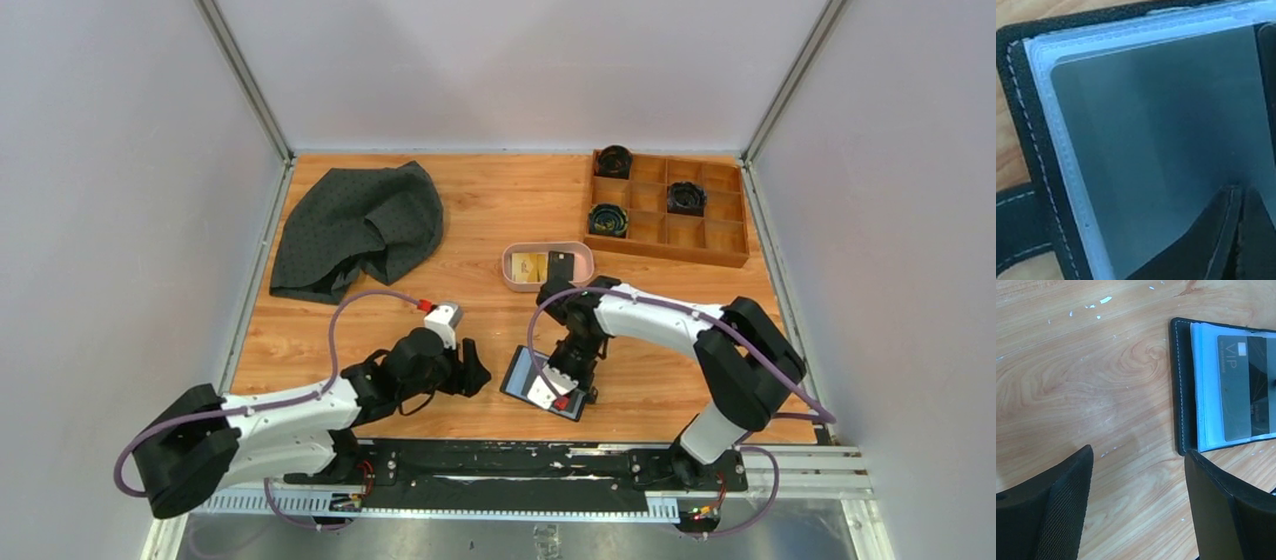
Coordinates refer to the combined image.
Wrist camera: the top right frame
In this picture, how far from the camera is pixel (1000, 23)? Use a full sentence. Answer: Pixel (1000, 23) is at a depth of 6.1 in.
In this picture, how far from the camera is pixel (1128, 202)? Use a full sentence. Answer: Pixel (1128, 202) is at a depth of 6.1 in.
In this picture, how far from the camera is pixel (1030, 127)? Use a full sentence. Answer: Pixel (1030, 127) is at a depth of 6.0 in.
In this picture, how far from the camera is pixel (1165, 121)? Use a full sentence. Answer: Pixel (1165, 121) is at a depth of 5.7 in.
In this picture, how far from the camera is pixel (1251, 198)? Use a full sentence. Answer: Pixel (1251, 198) is at a depth of 5.1 in.
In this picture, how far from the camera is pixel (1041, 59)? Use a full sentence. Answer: Pixel (1041, 59) is at a depth of 5.7 in.
